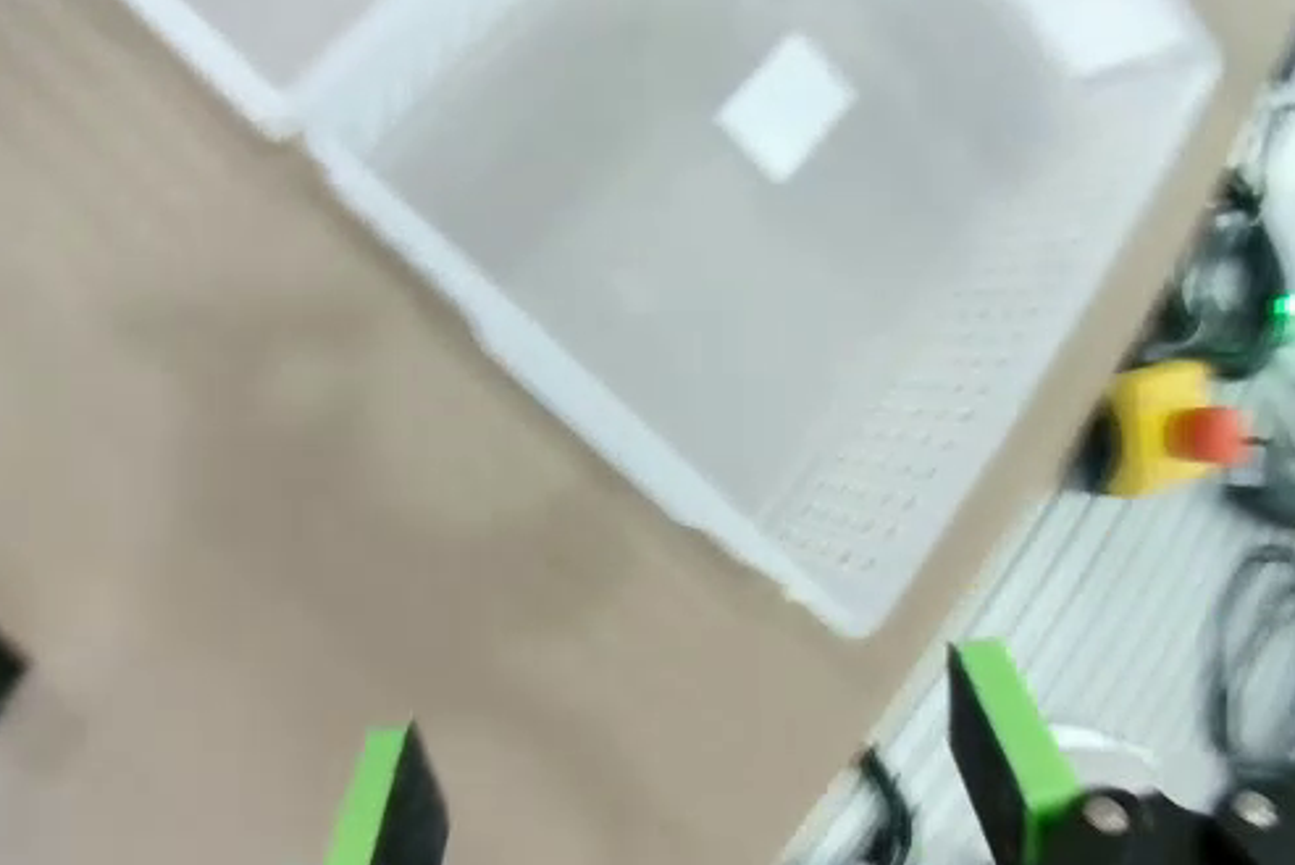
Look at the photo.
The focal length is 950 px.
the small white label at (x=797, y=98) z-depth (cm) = 34.0
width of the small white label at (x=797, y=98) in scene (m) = 0.036
